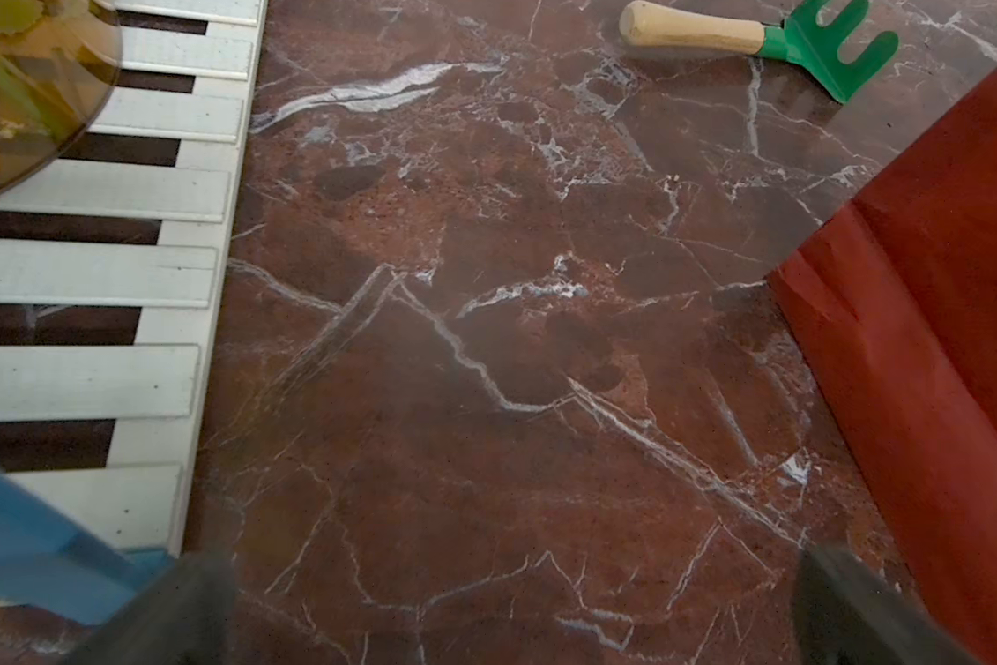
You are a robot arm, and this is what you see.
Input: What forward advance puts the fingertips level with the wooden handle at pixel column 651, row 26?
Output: 26.4 centimetres
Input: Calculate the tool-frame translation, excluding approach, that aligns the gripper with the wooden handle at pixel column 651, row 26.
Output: right by 7.4 centimetres, then up by 4.4 centimetres
